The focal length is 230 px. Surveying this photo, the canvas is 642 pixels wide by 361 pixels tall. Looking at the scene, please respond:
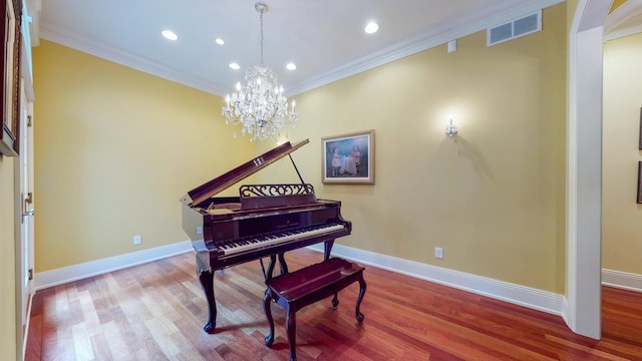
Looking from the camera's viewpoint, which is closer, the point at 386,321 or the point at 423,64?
the point at 386,321

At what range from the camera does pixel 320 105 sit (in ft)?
13.6

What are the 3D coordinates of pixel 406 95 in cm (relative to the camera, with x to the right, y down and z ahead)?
(118, -117, 319)

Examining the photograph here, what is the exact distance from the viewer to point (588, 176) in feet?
6.29

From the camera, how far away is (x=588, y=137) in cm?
192

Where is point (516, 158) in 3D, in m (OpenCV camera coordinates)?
(2.08, -0.23, 2.47)

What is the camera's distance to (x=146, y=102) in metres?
3.71

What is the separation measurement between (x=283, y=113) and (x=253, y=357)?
8.52 ft

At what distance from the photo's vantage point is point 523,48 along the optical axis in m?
2.42

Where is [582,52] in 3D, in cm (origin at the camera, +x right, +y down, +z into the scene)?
(219, -107, 194)

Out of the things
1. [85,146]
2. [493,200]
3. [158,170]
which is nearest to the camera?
[493,200]

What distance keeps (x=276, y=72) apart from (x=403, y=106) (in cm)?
222

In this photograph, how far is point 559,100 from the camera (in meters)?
2.26

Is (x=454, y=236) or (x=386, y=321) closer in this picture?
(x=386, y=321)

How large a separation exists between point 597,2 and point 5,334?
12.9 feet

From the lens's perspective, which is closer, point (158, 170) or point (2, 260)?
point (2, 260)

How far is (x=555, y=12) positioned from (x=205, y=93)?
4.98 m

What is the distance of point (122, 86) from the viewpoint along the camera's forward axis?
136 inches

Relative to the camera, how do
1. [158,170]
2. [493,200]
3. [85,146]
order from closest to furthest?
[493,200] → [85,146] → [158,170]

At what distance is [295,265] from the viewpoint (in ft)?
11.7

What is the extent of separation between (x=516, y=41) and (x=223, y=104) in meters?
4.60

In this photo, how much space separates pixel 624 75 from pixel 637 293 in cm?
245

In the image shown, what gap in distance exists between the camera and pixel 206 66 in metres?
3.78
